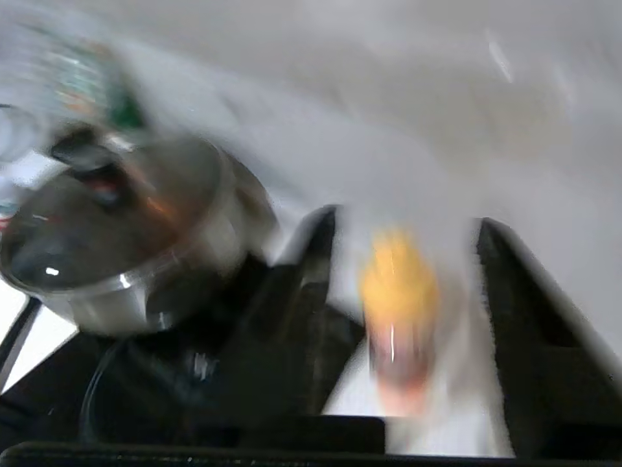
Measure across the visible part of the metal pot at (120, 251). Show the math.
Physical size ~ 19.1 cm
Edges: (114, 155), (126, 334)
Size in pixels = sqrt((126 - 114)**2 + (334 - 155)**2) = 179 px
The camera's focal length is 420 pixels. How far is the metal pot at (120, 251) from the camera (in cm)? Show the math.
Depth = focal length * physical size / size in pixels = 420 * 19.1 / 179 = 44.8 cm
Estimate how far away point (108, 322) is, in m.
0.427
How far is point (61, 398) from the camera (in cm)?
45.1
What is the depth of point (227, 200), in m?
0.486
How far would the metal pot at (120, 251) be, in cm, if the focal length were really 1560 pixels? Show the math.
Depth = focal length * physical size / size in pixels = 1560 * 19.1 / 179 = 166.5 cm
